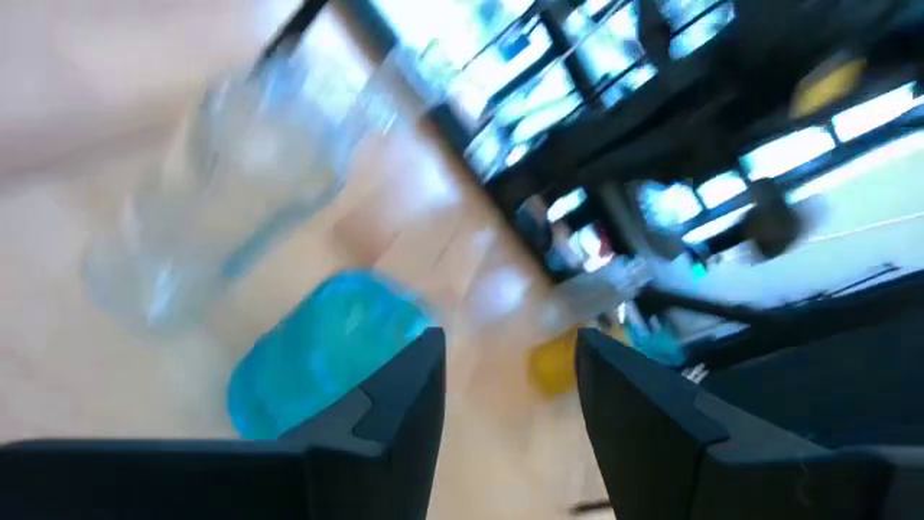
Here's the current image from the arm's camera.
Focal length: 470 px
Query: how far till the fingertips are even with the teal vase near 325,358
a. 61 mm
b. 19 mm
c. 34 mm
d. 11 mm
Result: a
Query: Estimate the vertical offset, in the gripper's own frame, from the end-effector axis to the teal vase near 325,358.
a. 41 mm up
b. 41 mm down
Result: b
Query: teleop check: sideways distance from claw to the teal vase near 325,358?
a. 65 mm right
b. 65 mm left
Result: b
